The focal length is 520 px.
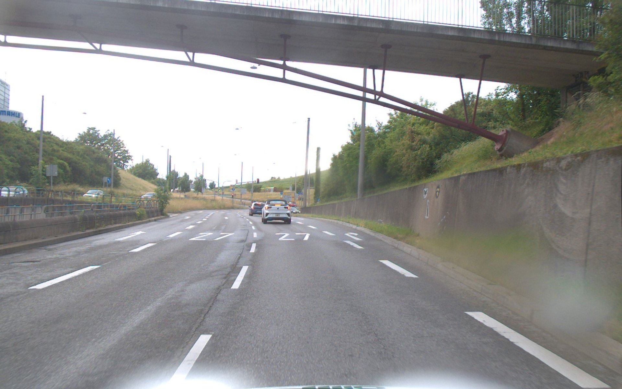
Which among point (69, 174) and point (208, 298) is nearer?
point (208, 298)

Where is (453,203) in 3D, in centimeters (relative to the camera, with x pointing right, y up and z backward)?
(427, -36, -1624)

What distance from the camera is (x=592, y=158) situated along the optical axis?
28.1 feet

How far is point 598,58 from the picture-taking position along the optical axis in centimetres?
1003

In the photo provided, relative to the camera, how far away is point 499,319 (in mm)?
6671

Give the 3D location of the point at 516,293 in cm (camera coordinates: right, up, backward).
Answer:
(295, -143, -771)

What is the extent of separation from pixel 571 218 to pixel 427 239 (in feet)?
24.7

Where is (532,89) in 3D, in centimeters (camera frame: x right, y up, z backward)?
(921, 413, -2231)

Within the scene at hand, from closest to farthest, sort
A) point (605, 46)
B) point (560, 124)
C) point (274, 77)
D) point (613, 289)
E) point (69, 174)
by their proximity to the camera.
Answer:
point (613, 289), point (605, 46), point (560, 124), point (274, 77), point (69, 174)

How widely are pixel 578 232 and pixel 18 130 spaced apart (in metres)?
79.8

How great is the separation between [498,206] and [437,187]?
5.96 meters

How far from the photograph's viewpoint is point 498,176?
41.4 ft

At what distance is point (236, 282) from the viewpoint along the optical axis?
949 cm

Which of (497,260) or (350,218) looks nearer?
(497,260)

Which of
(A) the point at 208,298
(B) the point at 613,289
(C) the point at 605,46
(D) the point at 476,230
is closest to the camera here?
(B) the point at 613,289

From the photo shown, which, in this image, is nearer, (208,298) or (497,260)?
(208,298)

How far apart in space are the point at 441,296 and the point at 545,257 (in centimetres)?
286

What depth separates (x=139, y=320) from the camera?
6593 millimetres

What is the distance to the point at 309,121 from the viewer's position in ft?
223

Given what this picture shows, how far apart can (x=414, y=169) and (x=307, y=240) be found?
10810mm

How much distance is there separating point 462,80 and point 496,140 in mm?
2740

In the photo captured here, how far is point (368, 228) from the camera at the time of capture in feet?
80.7

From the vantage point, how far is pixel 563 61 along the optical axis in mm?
18049
